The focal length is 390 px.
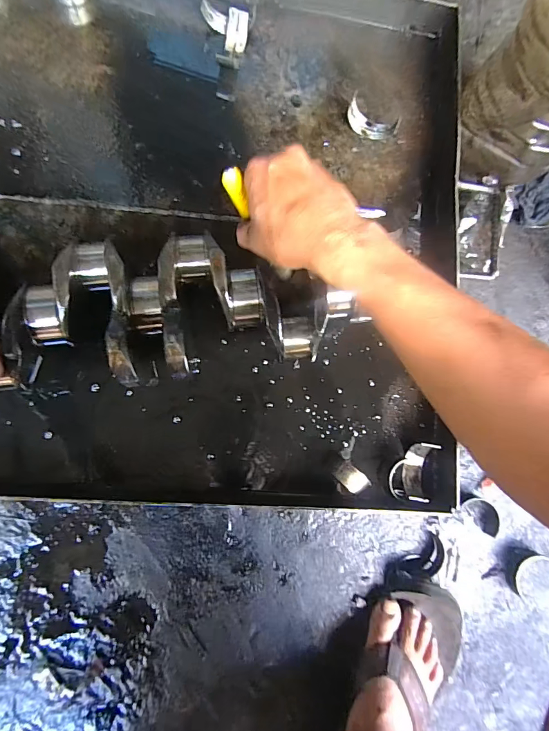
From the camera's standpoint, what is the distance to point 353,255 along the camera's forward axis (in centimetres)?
24.8

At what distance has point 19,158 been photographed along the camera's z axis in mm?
485

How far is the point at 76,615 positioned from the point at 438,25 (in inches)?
36.34

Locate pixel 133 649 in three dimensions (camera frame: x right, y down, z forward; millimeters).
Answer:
(-170, 341, 468)

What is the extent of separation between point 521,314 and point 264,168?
0.474 metres

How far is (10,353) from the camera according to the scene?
14.71 inches

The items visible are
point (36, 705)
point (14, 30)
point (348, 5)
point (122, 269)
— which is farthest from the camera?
point (348, 5)

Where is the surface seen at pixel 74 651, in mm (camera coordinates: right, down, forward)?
(-237, 339, 461)

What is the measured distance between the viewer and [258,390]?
0.502 metres

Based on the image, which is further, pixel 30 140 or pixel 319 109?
pixel 319 109

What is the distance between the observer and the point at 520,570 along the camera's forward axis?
0.512 metres

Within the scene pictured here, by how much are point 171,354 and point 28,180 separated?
32.3cm

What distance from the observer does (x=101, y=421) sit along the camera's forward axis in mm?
481

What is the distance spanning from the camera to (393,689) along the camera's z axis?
1.463 ft

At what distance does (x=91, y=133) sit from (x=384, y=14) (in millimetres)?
448

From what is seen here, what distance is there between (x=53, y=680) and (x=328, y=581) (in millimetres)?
339

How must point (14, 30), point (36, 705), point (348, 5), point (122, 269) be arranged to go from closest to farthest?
1. point (122, 269)
2. point (36, 705)
3. point (14, 30)
4. point (348, 5)

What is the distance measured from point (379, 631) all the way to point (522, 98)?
64.3 centimetres

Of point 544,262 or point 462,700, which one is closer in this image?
point 462,700

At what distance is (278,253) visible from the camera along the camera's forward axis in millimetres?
284

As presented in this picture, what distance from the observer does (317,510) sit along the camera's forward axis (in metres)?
0.508

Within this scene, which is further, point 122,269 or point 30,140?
point 30,140

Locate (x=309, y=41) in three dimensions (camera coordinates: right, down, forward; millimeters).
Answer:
(49, -460, 552)
